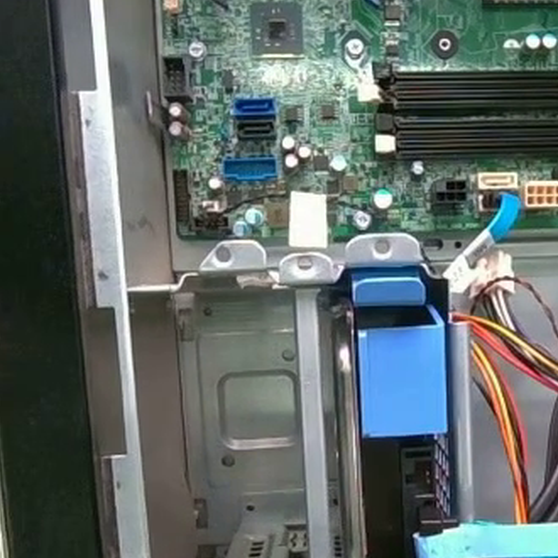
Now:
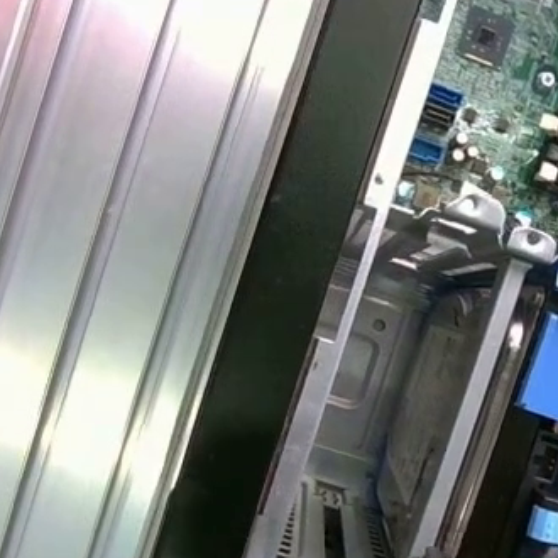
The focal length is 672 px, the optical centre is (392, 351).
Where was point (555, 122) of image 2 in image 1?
[373, 90]
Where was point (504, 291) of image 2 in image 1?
[300, 325]
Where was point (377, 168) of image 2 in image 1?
[97, 265]
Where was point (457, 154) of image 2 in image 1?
[289, 161]
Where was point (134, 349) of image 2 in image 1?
hidden
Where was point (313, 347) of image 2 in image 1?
[108, 469]
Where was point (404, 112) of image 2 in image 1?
[101, 195]
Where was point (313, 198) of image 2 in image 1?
[32, 326]
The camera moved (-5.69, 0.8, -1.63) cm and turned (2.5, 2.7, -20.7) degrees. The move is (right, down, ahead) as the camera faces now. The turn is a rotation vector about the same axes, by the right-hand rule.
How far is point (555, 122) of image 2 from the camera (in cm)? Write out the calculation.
Same point in image 1: (373, 90)
Lens distortion: small
Corrected for the turn = (373, 90) rotated by (-2.5, -2.7, 20.7) degrees = (429, 127)
Shift in x = 429 − 555 = -126 px
Pixels from centre = 429 − 392 = 37 px
Depth = (focal length × move right − pixels from centre × move ahead) ÷ shift = (672 × (-5.69) − 37 × (-1.63)) ÷ (-126) = (-3823.68 − (-60.31)) ÷ (-126) = -3763.37 ÷ (-126) = 29.9 cm
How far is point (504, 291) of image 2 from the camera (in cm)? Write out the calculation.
Same point in image 1: (300, 325)
Lens distortion: small
Corrected for the turn = (300, 325) rotated by (-2.5, -2.7, 20.7) degrees = (278, 317)
Shift in x = 278 − 504 = -226 px
Pixels from centre = 278 − 392 = -114 px
Depth = (focal length × move right − pixels from centre × move ahead) ÷ shift = (672 × (-5.69) − (-114) × (-1.63)) ÷ (-226) = (-3823.68 − 185.82) ÷ (-226) = -4009.5 ÷ (-226) = 17.7 cm
